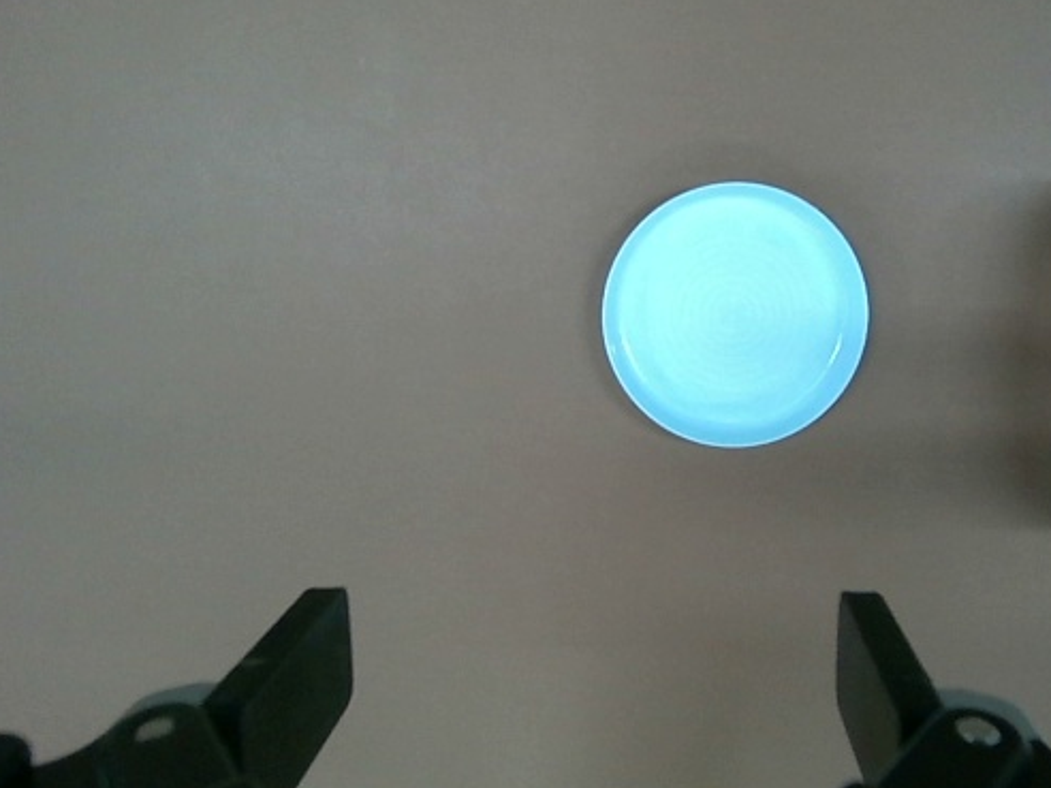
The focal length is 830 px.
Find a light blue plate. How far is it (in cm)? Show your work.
Pixel: (735, 310)
Edges: (641, 408), (830, 220)
Size in the image = sqrt((830 - 641)**2 + (408 - 220)**2) = 267 px
Physical size ~ 18.8 cm
Depth = focal length * physical size / size in the image = 830 * 18.8 / 267 = 58.4 cm
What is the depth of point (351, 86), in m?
0.580
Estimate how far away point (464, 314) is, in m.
0.596
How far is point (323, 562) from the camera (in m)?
0.612
